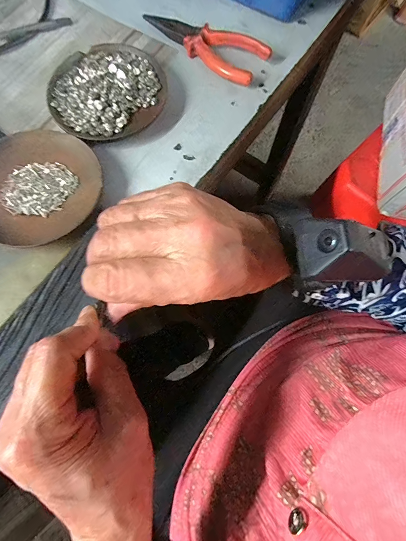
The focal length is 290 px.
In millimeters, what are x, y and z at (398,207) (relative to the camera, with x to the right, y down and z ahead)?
(260, -84, 382)

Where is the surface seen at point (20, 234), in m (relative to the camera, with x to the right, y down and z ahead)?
(-0.152, -0.030, 0.240)

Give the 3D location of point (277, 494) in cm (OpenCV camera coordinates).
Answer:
(4.6, 14.0, 17.9)

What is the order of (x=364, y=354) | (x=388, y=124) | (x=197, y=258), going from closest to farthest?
(x=197, y=258), (x=364, y=354), (x=388, y=124)

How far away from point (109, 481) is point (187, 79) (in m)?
0.347

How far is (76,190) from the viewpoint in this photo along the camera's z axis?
257mm

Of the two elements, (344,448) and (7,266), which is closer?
(344,448)

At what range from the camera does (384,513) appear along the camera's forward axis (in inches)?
5.67

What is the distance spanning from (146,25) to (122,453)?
16.10 inches

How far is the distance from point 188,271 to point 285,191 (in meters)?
0.989

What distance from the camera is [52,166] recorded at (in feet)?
0.860

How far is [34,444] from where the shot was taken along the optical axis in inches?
4.74

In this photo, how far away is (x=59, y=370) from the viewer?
0.133 meters

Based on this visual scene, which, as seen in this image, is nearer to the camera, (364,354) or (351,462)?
(351,462)

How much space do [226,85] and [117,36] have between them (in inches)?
5.48

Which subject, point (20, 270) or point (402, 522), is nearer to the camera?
point (402, 522)

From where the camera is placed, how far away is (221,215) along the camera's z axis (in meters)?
0.152

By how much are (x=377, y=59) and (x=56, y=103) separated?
1.361m

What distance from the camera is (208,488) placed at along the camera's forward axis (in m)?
0.264

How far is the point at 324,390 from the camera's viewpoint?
0.215 metres

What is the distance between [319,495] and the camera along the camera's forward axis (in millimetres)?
163

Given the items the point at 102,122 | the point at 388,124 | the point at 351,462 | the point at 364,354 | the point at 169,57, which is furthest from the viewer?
the point at 388,124

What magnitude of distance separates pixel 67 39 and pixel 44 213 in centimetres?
21.8
